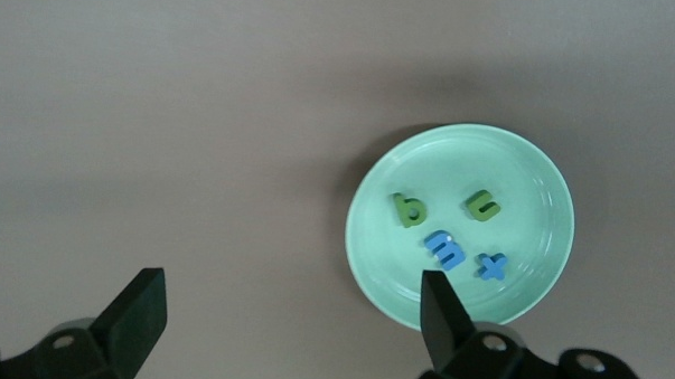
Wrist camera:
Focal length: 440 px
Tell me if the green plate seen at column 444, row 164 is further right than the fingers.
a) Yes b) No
a) Yes
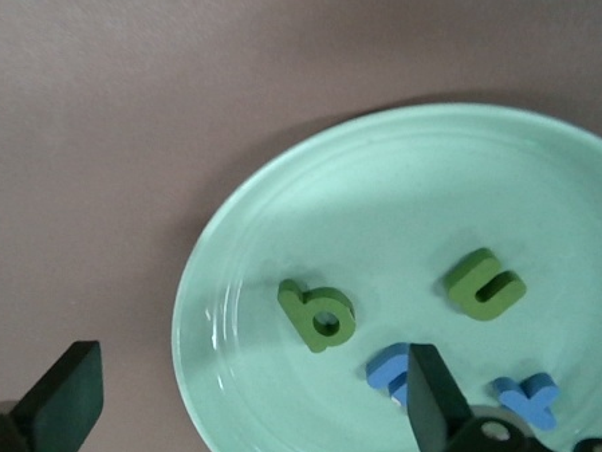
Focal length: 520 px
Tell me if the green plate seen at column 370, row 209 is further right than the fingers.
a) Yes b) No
a) Yes
